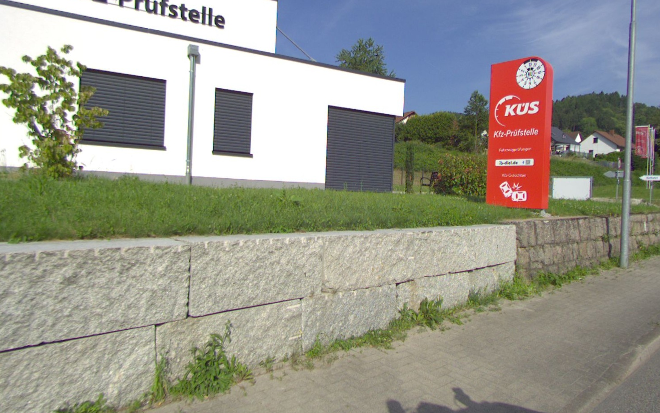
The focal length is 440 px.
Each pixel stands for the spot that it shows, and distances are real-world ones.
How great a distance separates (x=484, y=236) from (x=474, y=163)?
8780 millimetres

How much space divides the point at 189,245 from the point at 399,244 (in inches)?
90.7

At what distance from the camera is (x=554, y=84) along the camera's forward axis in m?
9.02

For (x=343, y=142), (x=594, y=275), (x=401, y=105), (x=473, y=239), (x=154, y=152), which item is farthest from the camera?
(x=401, y=105)

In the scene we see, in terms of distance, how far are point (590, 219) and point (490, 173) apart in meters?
2.16

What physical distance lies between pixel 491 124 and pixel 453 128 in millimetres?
71934

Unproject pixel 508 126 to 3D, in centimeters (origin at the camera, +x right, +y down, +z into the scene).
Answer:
(380, -163, 952)

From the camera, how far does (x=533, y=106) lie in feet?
30.0

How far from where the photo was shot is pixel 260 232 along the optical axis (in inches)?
152

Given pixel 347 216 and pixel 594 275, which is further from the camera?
pixel 594 275

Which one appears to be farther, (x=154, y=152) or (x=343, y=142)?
(x=343, y=142)

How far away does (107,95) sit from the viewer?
9.18m

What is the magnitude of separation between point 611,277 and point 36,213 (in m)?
8.19

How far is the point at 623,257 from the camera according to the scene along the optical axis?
8940 millimetres

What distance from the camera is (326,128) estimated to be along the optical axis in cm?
1166

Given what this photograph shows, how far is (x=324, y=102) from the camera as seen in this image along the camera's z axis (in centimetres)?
1160

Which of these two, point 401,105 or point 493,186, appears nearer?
point 493,186

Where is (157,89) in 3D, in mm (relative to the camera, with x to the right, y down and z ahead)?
(-3797, -2493, 9669)

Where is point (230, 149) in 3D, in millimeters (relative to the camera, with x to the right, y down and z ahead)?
(-2382, -1319, 10497)

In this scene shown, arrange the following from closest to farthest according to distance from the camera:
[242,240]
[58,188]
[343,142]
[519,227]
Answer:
[242,240]
[58,188]
[519,227]
[343,142]

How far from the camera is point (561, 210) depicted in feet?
30.5

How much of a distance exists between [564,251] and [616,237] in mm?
2753

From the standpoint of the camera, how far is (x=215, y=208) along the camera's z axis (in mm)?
4392
